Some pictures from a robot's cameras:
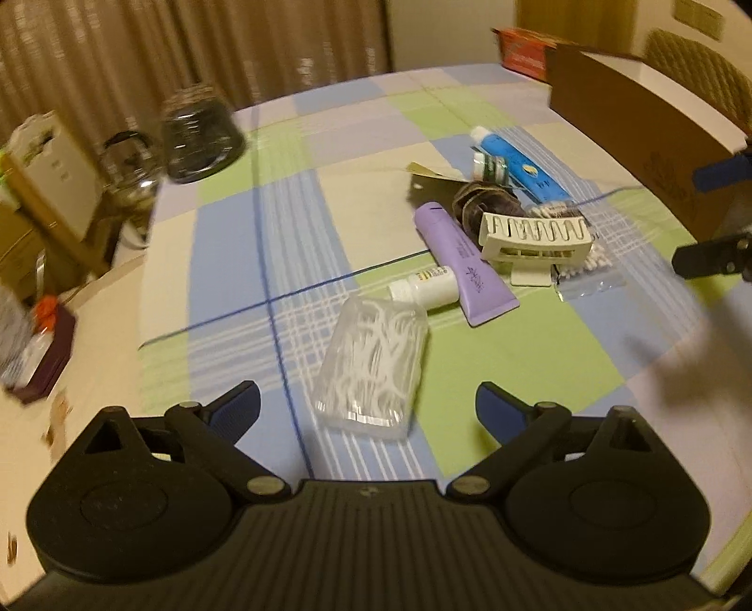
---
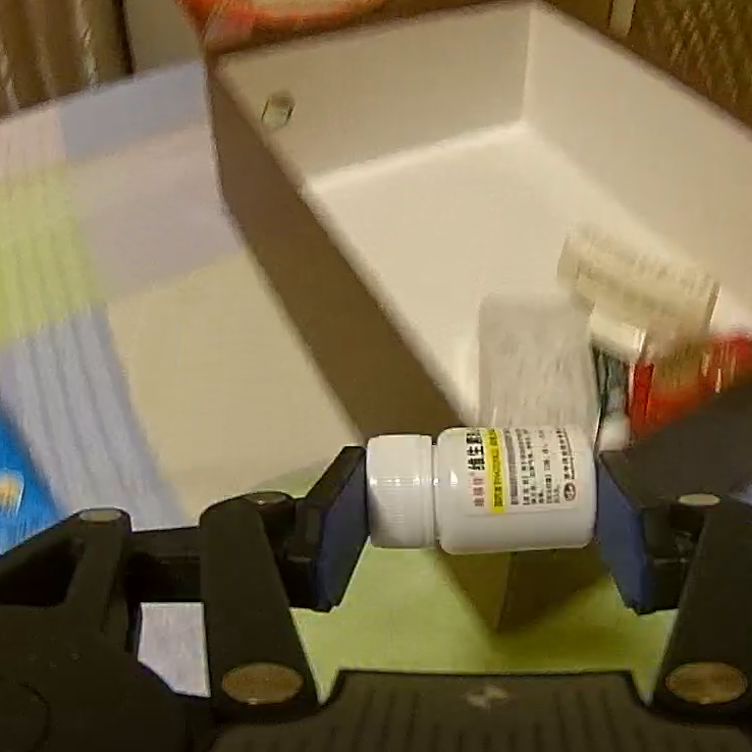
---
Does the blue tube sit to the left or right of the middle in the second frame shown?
left
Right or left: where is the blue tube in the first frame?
right
